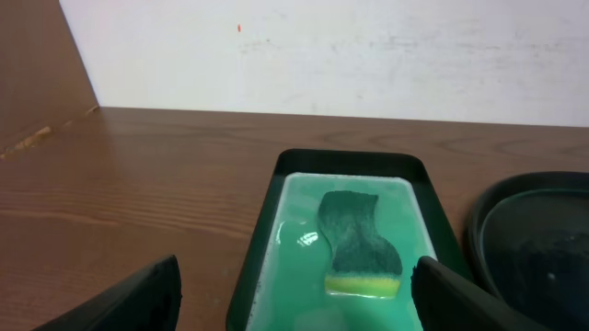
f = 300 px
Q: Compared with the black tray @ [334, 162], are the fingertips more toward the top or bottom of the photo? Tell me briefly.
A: The fingertips are closer to the bottom edge than the black tray @ [334, 162].
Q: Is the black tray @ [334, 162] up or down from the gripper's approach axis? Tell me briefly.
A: It's down.
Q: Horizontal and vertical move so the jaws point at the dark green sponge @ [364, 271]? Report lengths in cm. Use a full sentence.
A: 6 centimeters to the right and 12 centimeters down should do it.
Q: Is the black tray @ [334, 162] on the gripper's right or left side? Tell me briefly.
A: Right, that's it.
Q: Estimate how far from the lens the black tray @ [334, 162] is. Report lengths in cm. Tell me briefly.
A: Maybe 41 centimeters.
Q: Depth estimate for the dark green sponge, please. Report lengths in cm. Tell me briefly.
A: 25 centimeters or so.
